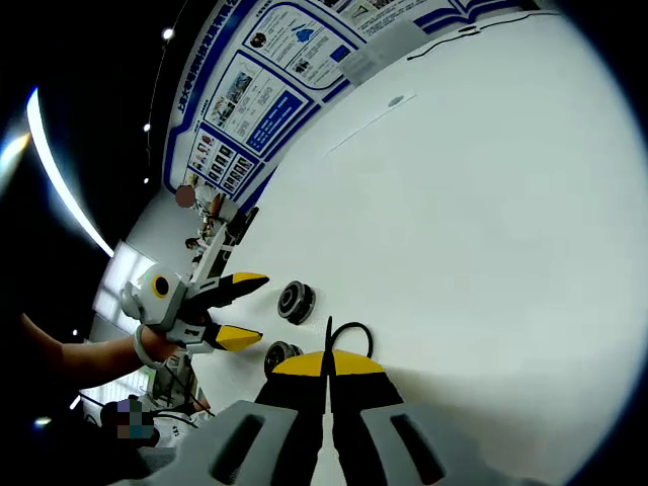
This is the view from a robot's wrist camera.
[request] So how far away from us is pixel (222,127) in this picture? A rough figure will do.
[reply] 222 centimeters
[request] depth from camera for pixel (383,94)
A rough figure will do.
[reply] 42 centimeters
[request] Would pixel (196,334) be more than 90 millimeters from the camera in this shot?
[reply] yes
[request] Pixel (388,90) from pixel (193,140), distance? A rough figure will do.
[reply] 320 centimeters
